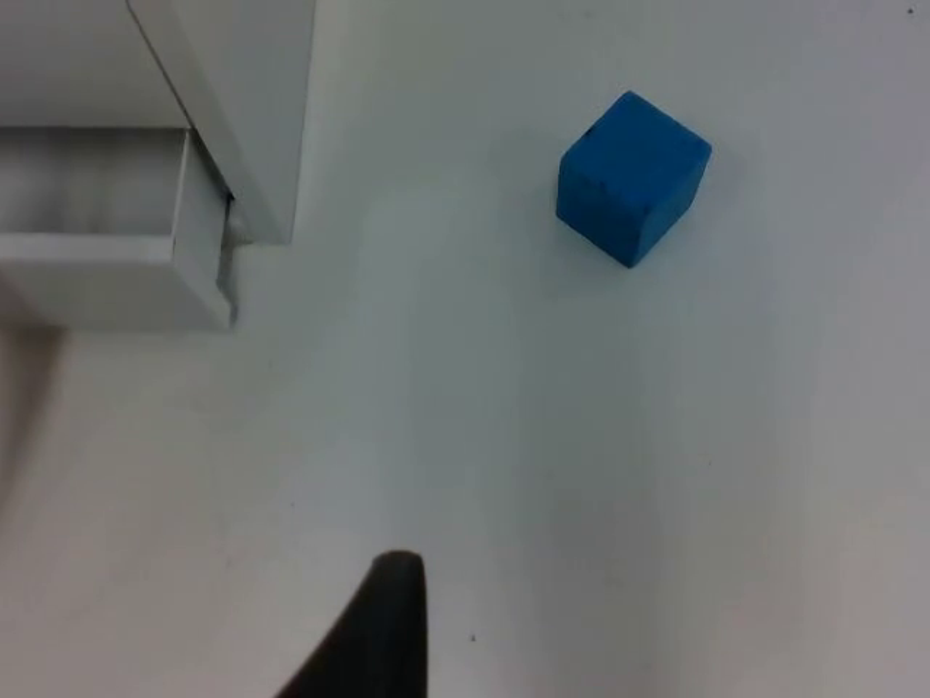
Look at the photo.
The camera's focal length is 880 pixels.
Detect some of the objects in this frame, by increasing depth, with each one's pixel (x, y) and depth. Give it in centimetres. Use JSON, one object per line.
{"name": "white drawer box", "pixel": [64, 63], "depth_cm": 33.2}
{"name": "blue cube", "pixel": [635, 173], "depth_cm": 40.2}
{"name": "white drawer box", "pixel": [100, 229], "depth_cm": 44.6}

